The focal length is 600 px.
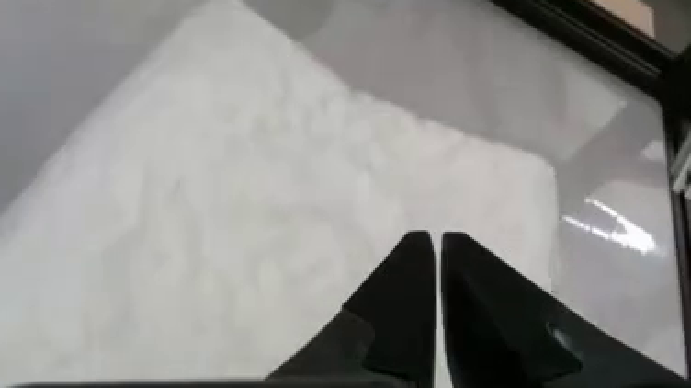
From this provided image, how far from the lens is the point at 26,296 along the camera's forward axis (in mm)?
244

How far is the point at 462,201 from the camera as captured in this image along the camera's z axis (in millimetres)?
369

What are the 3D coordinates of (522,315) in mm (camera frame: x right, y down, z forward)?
(22, 15, 72)

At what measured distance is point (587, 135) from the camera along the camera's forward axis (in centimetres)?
46.3

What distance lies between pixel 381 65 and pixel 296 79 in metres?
0.070

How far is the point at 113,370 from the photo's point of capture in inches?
9.52

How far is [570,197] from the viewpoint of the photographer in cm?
41.2

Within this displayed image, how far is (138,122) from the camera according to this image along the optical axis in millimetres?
313

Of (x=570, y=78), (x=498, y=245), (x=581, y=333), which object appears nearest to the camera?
(x=581, y=333)

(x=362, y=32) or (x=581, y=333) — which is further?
(x=362, y=32)

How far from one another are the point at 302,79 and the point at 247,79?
0.037m

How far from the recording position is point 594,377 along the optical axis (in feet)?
0.189

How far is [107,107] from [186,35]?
0.074m

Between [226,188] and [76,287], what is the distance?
0.286 ft

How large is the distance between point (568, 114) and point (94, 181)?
353 mm

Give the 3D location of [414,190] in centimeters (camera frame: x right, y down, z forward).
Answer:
(4.2, -0.2, 36.0)

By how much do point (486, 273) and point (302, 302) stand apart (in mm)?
211

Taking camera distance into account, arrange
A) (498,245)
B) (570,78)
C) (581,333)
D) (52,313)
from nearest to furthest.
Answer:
1. (581,333)
2. (52,313)
3. (498,245)
4. (570,78)

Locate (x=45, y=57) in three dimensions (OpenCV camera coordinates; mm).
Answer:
(-156, -71, 313)

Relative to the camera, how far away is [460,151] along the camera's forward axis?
395 millimetres

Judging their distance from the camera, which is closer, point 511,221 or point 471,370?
point 471,370

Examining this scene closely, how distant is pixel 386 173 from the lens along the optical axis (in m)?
0.360
